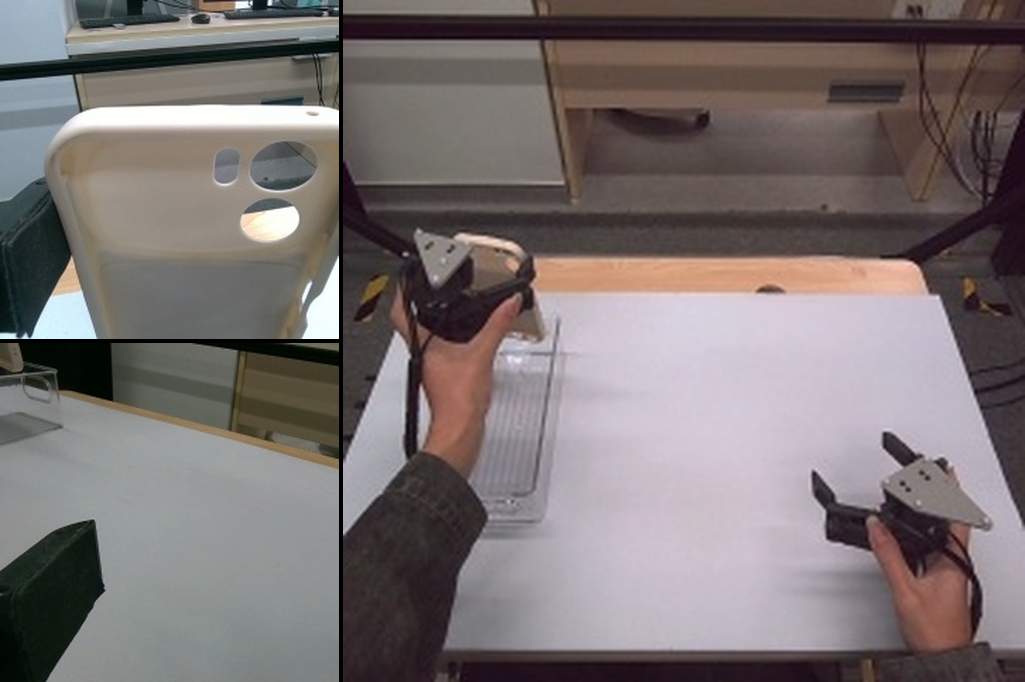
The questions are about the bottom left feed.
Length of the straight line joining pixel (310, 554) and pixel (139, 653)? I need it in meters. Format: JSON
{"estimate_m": 0.146}
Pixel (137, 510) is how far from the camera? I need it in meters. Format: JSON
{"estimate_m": 0.279}
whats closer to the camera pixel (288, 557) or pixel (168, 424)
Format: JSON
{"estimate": "pixel (288, 557)"}
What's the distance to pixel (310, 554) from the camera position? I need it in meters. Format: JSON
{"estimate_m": 0.227}
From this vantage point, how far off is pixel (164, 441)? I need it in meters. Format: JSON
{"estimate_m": 0.425}
